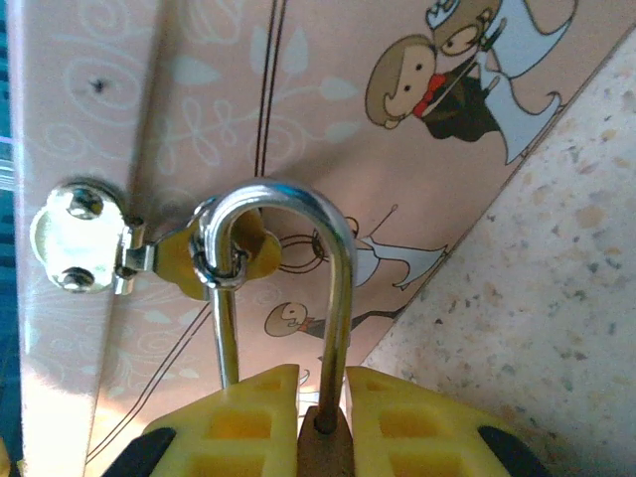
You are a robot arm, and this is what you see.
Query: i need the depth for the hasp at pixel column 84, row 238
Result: 7 centimeters
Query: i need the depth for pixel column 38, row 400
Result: 10 centimeters
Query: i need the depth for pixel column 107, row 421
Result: 11 centimeters
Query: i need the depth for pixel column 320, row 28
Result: 6 centimeters
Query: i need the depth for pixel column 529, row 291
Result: 8 centimeters
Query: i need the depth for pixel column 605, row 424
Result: 6 centimeters
